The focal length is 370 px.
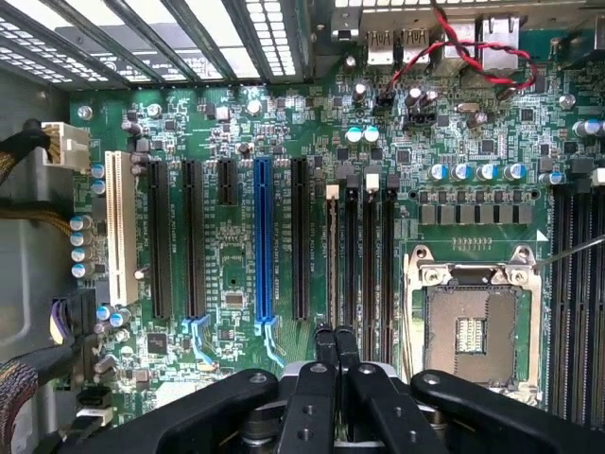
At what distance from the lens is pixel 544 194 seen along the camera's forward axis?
20.3cm

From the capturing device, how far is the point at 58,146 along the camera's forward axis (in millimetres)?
190

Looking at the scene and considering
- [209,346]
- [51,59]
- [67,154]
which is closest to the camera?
[51,59]

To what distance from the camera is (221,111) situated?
0.210 meters

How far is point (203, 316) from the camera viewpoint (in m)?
0.217

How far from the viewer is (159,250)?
212 millimetres

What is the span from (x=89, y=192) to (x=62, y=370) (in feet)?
0.333

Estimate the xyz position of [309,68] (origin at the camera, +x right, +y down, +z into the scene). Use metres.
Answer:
(0.004, -0.084, 0.192)

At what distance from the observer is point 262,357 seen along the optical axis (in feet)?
0.719

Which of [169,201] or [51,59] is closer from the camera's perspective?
[51,59]

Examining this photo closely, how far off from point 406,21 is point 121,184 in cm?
16.9

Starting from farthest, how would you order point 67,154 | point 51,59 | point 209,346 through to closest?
point 209,346 → point 67,154 → point 51,59

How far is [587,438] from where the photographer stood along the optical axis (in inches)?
2.98

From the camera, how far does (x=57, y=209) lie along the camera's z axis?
0.209m

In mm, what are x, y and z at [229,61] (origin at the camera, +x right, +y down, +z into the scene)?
(-36, -84, 184)

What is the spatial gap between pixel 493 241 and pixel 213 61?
176 millimetres

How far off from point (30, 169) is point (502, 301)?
0.268 m

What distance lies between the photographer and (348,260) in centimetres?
20.9

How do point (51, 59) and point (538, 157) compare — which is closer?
point (51, 59)

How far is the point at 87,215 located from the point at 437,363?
8.71 inches

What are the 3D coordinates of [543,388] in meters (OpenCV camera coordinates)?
(0.137, 0.089, 0.209)

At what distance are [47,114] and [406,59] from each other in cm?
20.0

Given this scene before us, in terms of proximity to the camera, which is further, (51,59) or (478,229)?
(478,229)
